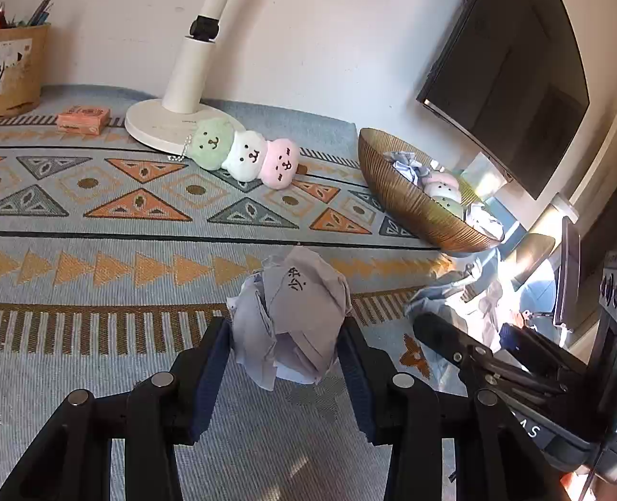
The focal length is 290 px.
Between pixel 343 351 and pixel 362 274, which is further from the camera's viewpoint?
pixel 362 274

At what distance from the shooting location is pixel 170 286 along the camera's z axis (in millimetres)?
166

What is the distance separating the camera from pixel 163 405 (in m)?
0.06

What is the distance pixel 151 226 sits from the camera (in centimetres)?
19.3

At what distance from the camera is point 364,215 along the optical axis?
1.182 feet

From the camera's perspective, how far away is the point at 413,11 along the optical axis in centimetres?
38.7

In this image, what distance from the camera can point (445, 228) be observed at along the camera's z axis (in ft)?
1.04

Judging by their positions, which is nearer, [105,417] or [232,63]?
[105,417]

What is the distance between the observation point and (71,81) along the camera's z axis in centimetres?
26.6

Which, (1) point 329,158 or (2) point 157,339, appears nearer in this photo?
(2) point 157,339

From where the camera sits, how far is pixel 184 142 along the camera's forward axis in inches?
10.56

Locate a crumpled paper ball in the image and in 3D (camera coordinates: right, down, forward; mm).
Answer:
[292, 317], at (-6, 23, 101)

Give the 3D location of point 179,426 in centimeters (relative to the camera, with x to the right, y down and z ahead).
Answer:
(-3.2, 4.5, 6.0)

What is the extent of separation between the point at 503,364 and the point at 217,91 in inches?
18.72

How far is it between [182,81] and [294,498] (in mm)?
408

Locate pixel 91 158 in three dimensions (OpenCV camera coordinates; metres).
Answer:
(-0.203, -0.088, 0.212)

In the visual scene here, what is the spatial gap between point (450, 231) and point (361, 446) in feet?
0.85

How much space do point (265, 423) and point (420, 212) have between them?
0.28 meters
